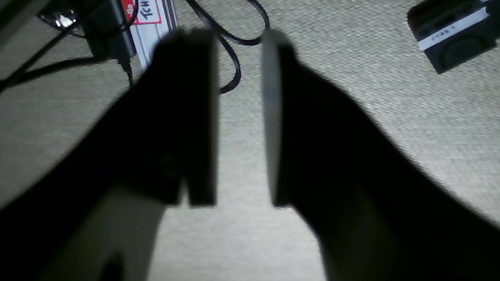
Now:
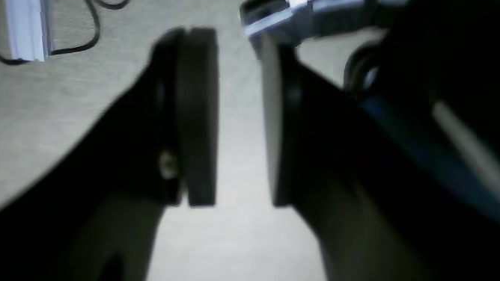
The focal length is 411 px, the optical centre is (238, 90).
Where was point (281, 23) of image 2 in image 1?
[473, 27]
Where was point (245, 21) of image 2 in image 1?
[418, 31]
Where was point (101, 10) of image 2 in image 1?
[238, 48]
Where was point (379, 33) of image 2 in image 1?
out of view
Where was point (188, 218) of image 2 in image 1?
hidden
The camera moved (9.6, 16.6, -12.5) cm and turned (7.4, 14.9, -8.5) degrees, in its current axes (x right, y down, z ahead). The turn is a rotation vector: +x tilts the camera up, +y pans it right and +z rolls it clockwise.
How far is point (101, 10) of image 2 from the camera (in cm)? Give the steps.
In image 1: (238, 48)
Lens distortion: small
With the camera's turn undone = (238, 48) rotated by (-7.4, -14.9, 8.5) degrees = (132, 93)
Shift in y = 93 − 10 = 83 px
Pixels from centre = 93 − 90 = 3 px
Depth = (focal length × move down − pixels from centre × move ahead) ÷ shift = (411 × 16.6 − 3 × (-12.5)) ÷ 83 = (6822.6 − (-37.5)) ÷ 83 = 6860.1 ÷ 83 = 82.7 cm
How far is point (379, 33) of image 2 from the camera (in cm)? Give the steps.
In image 1: out of view, so can't triangulate
Depth by eye ≈ 85.5 cm
